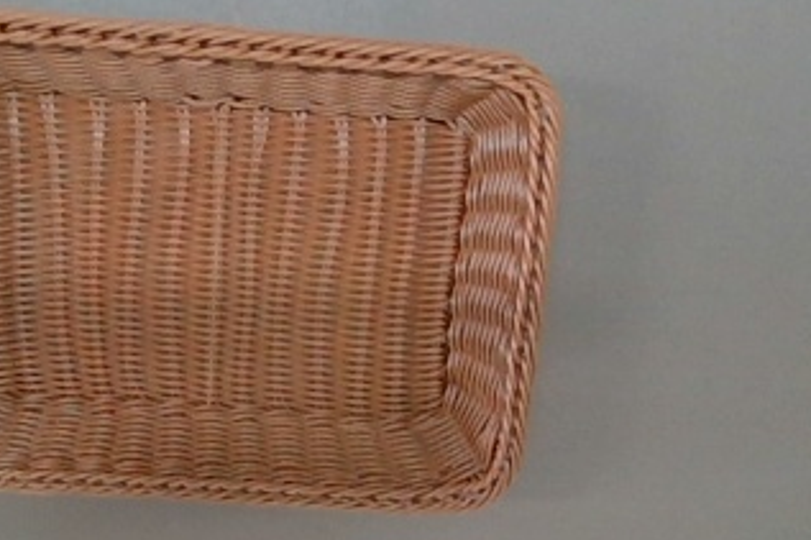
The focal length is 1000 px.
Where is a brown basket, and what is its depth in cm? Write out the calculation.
Position in the image: (205, 39)
Edges: (187, 496), (212, 26)
Apparent span = sqrt((212 - 187)**2 + (496 - 26)**2) = 471 px
Real span ~ 24.3 cm
Depth = focal length * real span / apparent span = 1000 * 24.3 / 471 = 51.6 cm
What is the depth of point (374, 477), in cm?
55.2
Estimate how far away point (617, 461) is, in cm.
61.0
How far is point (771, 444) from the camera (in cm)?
61.2
